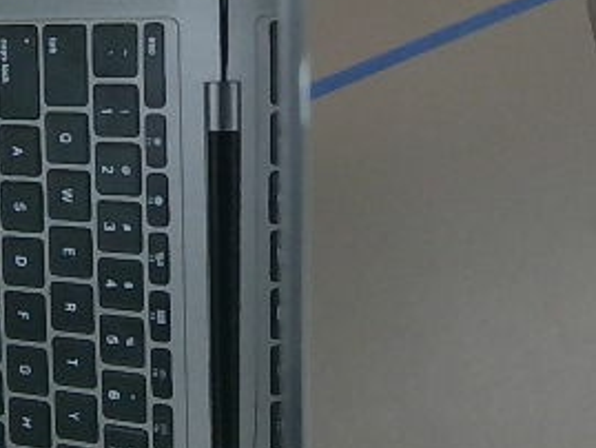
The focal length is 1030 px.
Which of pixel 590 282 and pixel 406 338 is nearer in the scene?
pixel 406 338

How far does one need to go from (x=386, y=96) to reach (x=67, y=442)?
461 millimetres

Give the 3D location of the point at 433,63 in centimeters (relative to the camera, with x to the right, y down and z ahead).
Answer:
(8.5, -10.1, 65.1)

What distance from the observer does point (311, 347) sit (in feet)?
2.11

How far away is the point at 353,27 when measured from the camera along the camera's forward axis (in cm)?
62.1

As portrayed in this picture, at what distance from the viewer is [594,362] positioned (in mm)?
750

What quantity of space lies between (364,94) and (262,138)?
0.46 metres

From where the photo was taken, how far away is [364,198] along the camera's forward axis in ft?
2.11

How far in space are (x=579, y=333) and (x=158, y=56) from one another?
60.8 centimetres

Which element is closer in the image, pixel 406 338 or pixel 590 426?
pixel 406 338

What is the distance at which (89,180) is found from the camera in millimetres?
192

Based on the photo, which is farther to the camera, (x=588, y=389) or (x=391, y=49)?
(x=588, y=389)

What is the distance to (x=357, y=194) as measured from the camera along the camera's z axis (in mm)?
641

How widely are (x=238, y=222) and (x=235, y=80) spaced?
0.03m

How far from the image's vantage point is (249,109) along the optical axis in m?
0.18

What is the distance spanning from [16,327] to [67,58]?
0.06 m

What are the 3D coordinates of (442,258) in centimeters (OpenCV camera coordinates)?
(9.2, 2.2, 67.7)

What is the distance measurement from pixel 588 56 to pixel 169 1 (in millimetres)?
576

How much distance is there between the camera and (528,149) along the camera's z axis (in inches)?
27.40

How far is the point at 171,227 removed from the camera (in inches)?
7.38

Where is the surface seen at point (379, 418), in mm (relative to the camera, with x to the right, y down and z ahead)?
(51, 123, 673)
